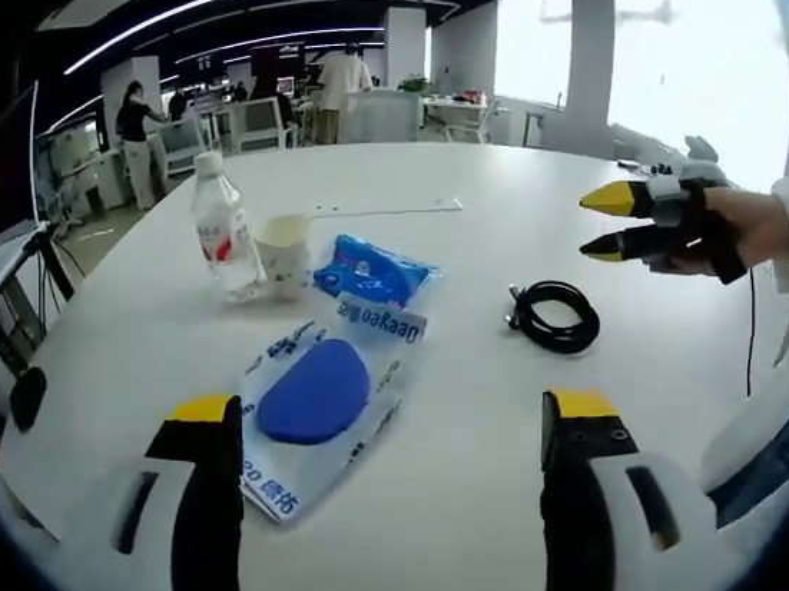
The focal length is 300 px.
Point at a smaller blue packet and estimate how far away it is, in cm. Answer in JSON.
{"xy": [364, 271], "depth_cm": 36.5}
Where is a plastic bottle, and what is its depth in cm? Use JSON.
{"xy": [228, 246], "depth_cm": 28.4}
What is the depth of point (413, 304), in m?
0.34
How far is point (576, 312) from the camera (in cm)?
32.0
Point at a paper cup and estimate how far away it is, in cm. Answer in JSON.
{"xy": [282, 238], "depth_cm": 30.0}
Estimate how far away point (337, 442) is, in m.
0.20
